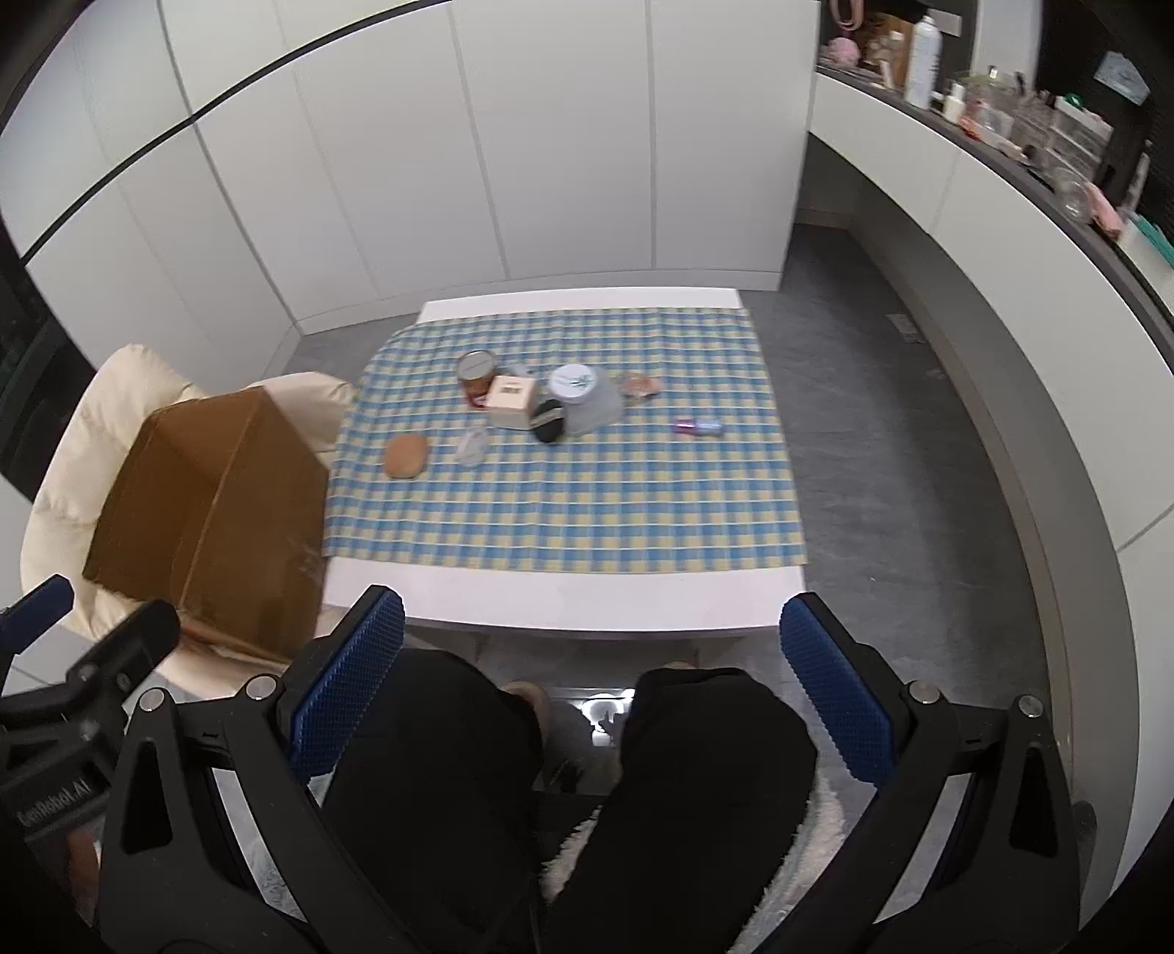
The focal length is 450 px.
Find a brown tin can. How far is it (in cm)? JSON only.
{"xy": [475, 365], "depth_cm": 55.7}
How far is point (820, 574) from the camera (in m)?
0.873
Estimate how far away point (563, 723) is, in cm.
77.1
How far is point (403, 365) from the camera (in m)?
0.657
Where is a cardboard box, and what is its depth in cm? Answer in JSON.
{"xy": [213, 511], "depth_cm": 32.8}
